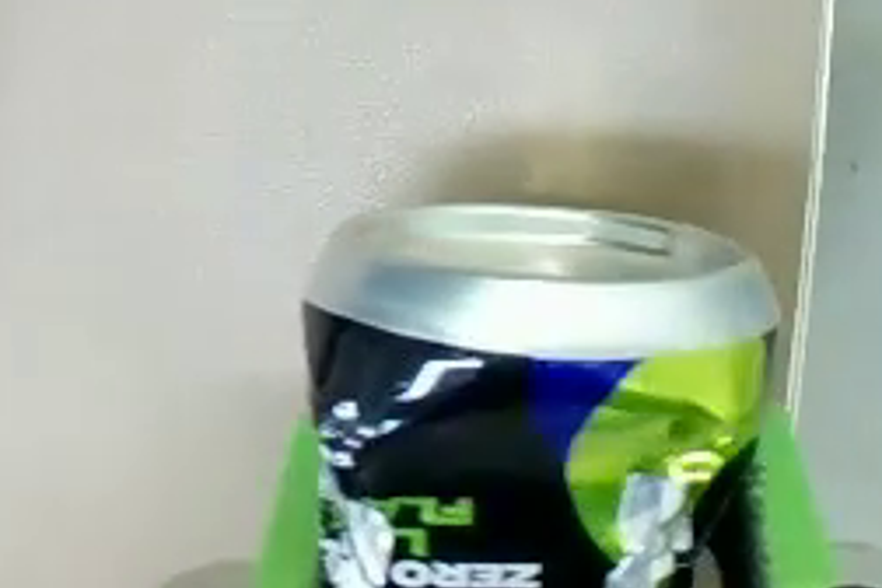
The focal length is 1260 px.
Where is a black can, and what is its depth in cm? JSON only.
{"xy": [533, 313], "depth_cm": 10.9}
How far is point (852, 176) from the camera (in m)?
1.007
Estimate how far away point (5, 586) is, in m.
0.185
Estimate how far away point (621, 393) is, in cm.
11.0
